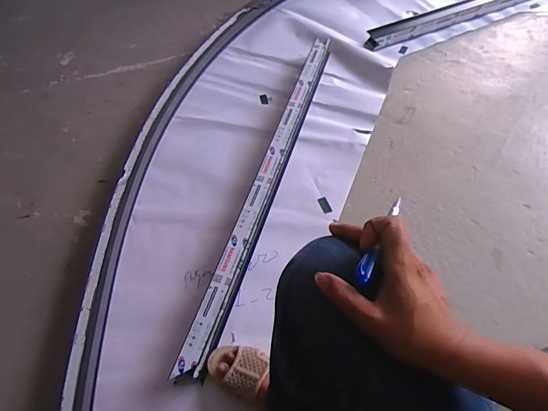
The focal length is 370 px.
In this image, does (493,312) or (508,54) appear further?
(508,54)

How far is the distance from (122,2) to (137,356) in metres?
1.368

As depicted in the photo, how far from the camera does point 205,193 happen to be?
1.103 metres

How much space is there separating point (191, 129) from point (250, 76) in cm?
34.9

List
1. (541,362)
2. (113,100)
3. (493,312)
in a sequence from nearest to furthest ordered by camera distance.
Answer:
(541,362), (493,312), (113,100)

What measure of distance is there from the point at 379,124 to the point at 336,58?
14.28 inches

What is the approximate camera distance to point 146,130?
115.1cm

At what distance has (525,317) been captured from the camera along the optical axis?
871 mm

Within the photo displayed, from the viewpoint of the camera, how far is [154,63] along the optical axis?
1.448m

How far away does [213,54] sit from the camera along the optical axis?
56.15 inches

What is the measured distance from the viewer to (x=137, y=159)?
109.0 cm

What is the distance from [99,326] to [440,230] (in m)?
0.882

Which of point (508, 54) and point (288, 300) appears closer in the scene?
point (288, 300)

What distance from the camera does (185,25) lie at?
157.5 centimetres

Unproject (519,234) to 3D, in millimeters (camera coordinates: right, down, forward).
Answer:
(634, 76, 987)

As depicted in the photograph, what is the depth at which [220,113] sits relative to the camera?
49.34 inches

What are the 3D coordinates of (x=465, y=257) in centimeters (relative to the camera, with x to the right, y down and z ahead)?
(48.1, 13.1, 95.2)

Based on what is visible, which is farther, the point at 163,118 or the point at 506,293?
the point at 163,118

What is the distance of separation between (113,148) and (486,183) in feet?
3.714

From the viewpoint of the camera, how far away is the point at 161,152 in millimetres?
1146

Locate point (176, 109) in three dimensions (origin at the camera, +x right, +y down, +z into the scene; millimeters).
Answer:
(-337, -330, 1254)

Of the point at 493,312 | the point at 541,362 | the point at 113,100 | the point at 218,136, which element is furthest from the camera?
the point at 113,100

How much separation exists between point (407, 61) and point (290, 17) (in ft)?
1.696
